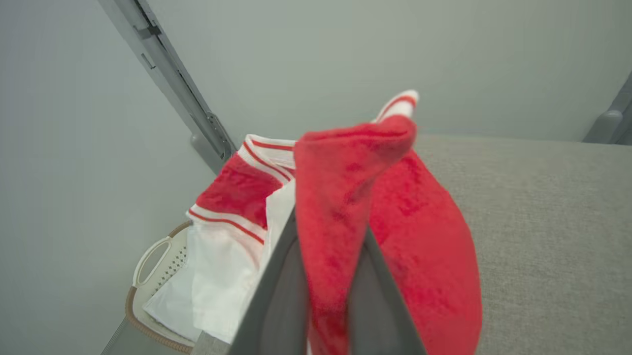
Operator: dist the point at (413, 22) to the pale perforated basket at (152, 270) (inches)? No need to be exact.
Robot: 30in
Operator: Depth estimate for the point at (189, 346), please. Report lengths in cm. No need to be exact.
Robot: 41cm
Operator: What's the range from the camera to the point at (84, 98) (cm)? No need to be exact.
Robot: 43cm
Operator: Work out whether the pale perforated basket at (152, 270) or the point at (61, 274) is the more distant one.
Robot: The pale perforated basket at (152, 270)
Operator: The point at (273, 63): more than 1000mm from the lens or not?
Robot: No
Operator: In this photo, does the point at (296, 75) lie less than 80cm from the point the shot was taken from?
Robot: Yes
